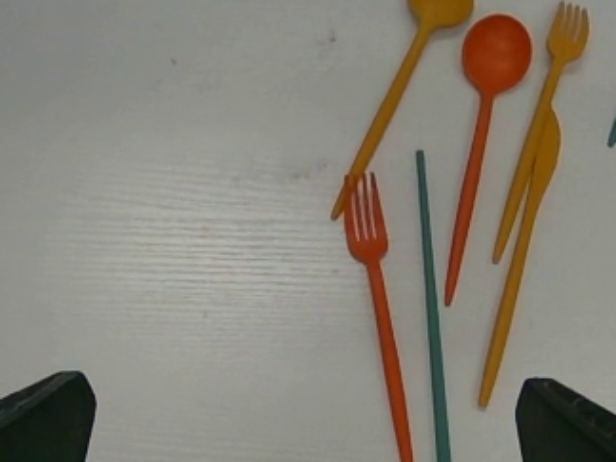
Operator: To centre the teal stick at pixel <421, 160>, which direction would be productive to pan, right or left?
Robot: Right
Operator: If a printed copy of the photo were rotated by 180 degrees once, where would the teal stick at pixel <421, 160> be, left or right?
Robot: Left
